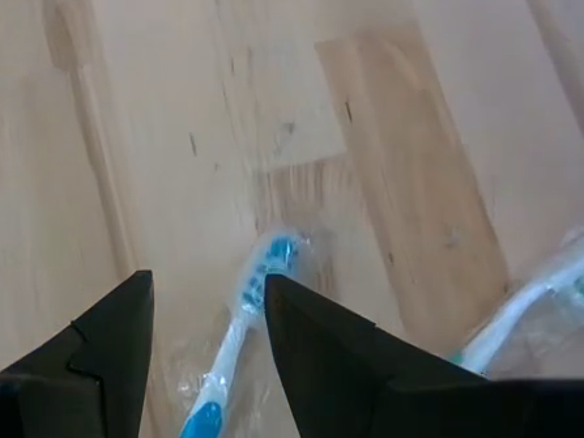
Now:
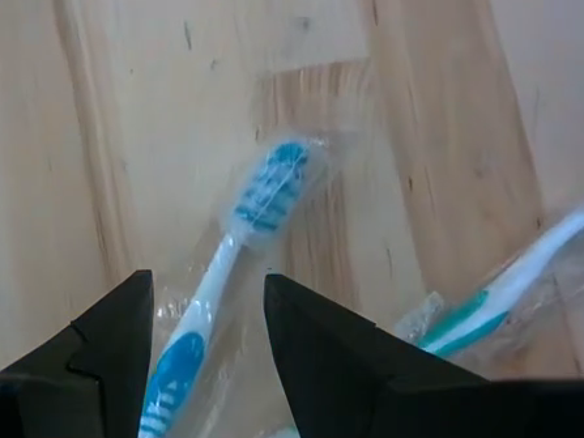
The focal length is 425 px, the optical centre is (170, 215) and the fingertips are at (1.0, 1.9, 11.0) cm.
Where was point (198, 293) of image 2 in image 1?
[214, 369]
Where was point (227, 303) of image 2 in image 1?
[240, 376]
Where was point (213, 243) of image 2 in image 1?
[224, 326]
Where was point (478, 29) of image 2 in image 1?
[437, 120]
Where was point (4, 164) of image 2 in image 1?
[44, 260]
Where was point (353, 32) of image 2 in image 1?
[331, 132]
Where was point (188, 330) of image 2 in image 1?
[208, 400]
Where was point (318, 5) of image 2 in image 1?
[300, 112]
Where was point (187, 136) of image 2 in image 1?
[197, 231]
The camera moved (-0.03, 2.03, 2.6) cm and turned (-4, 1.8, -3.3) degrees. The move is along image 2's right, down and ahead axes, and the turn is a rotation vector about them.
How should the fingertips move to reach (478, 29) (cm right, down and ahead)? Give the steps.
In image 1: (437, 120)
Lens distortion: small
With the camera's turn undone = (437, 120) rotated by (4, -1.8, 3.3) degrees = (429, 106)
Disparity in y = 106 − 29 = 77 px
Pixels from centre = 106 − 215 = -109 px
Depth = (focal length × move down − pixels from centre × move ahead) ÷ disparity = (425 × 2.03 − (-109) × 2.6) ÷ 77 = (862.75 − (-283.4)) ÷ 77 = 1146.15 ÷ 77 = 14.9 cm
Right of the camera ≈ 11.0 cm
Down from the camera ≈ -6.6 cm
From the fingertips = (right, down, depth) − fingertips = (11.0, -6.6, 14.9) − (1.0, 1.9, 11.0) = (10.0, -8.5, 3.9) cm
Between the fingers? no
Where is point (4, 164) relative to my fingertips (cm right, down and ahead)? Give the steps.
In image 1: (44, 260)
Lens distortion: small
With the camera's turn undone = (44, 260) rotated by (4, -1.8, 3.3) degrees = (28, 223)
Disparity in y = 223 − 164 = 59 px
Pixels from centre = 223 − 215 = 8 px
Depth = (focal length × move down − pixels from centre × move ahead) ÷ disparity = (425 × 2.03 − 8 × 2.6) ÷ 59 = (862.75 − 20.8) ÷ 59 = 841.95 ÷ 59 = 14.3 cm
Right of the camera = (x − centre x) × depth ÷ focal length = (4 − 170) × 14.3 ÷ 425 = -5.6 cm
Down from the camera = (y − centre y) × depth ÷ focal length = (164 − 215) × 14.3 ÷ 425 = -1.7 cm
From the fingertips = (right, down, depth) − fingertips = (-5.6, -1.7, 14.3) − (1.0, 1.9, 11.0) = (-6.6, -3.6, 3.3) cm
Between the fingers? no
